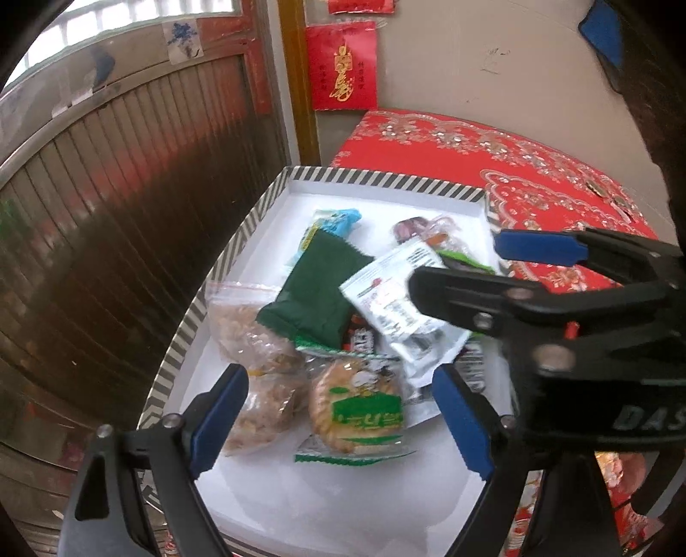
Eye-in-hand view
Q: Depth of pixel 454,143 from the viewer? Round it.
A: About 16 inches
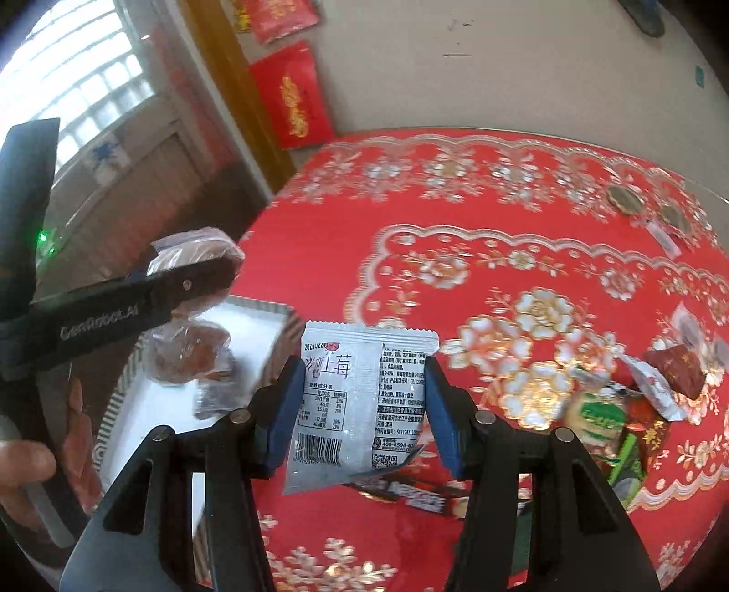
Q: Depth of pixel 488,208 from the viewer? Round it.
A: About 12 inches
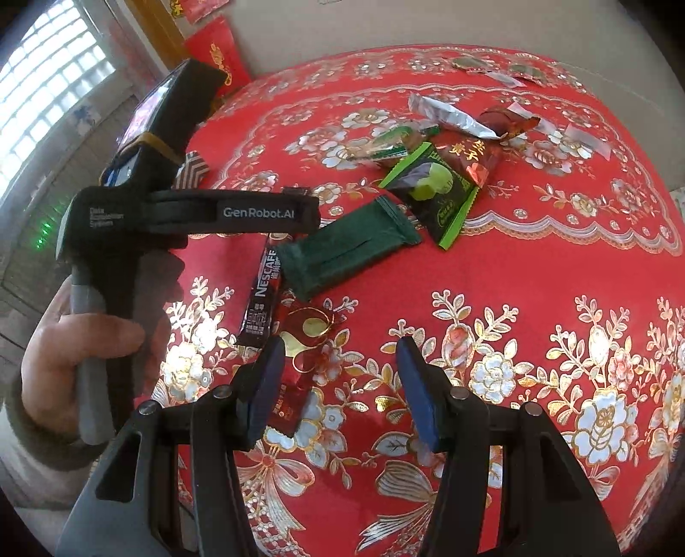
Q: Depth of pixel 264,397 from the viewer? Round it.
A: About 3 inches
